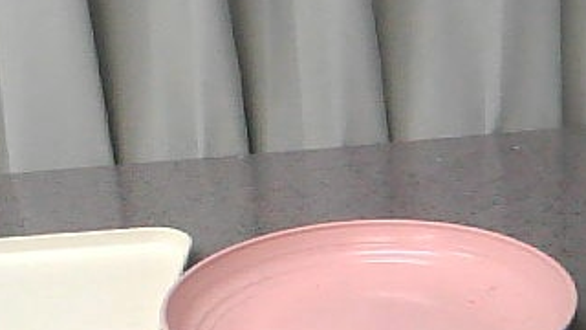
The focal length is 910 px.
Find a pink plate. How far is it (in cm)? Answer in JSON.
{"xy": [418, 318], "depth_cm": 45.7}
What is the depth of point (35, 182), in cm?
81.5
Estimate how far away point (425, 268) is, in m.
0.502
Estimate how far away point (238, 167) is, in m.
0.798
